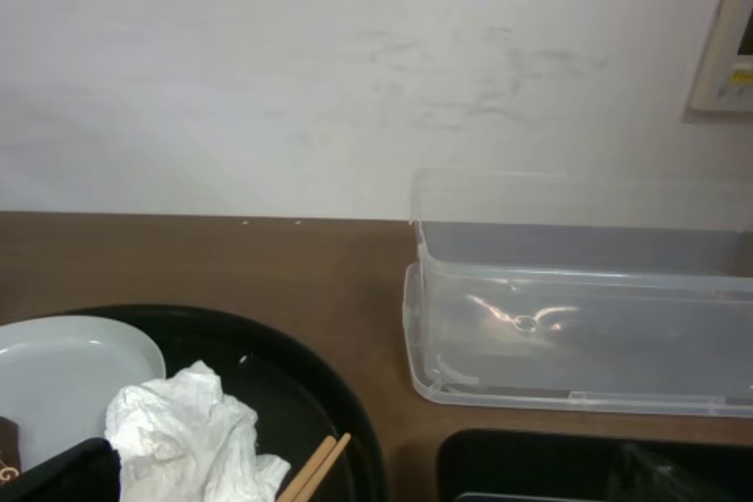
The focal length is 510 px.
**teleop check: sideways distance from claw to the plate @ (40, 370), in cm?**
left 22.9 cm

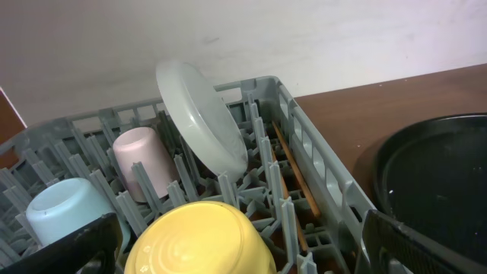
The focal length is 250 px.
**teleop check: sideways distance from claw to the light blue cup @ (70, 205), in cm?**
left 15.9 cm

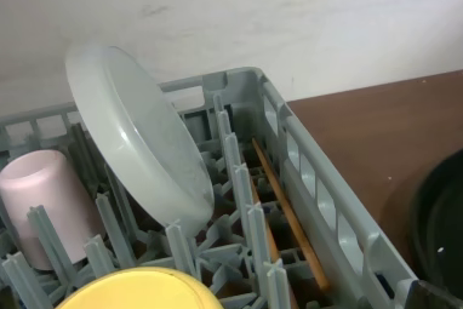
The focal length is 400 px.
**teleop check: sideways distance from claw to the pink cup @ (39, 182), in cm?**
left 13.3 cm

